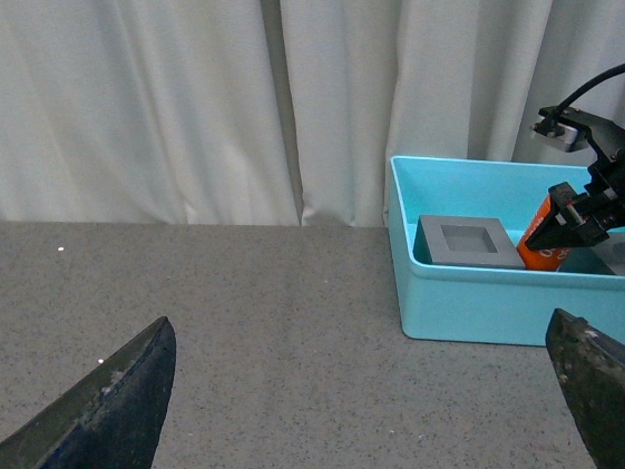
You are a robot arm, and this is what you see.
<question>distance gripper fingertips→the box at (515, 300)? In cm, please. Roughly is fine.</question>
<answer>Approximately 36 cm.</answer>
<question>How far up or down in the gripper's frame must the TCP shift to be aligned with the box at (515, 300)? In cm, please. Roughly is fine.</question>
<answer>Down 18 cm.</answer>
